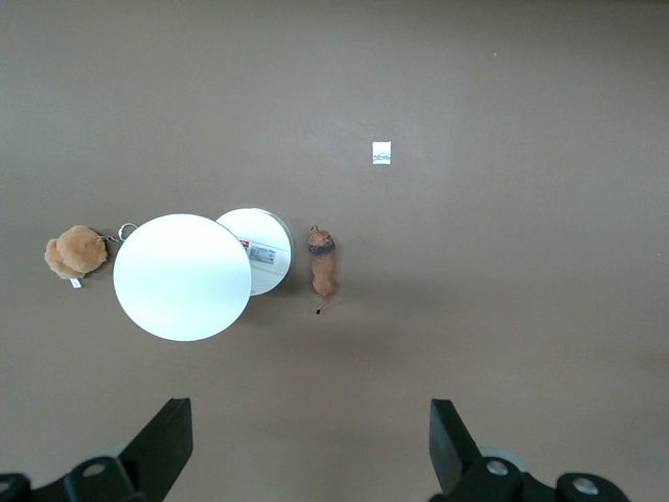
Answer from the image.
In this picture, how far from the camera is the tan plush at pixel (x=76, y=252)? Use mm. 545
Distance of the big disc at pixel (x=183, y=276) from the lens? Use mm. 358
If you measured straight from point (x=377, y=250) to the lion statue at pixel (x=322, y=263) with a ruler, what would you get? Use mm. 92
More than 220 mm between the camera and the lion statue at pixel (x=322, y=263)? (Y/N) Y
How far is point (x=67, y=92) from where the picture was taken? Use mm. 545
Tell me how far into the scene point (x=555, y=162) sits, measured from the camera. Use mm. 543
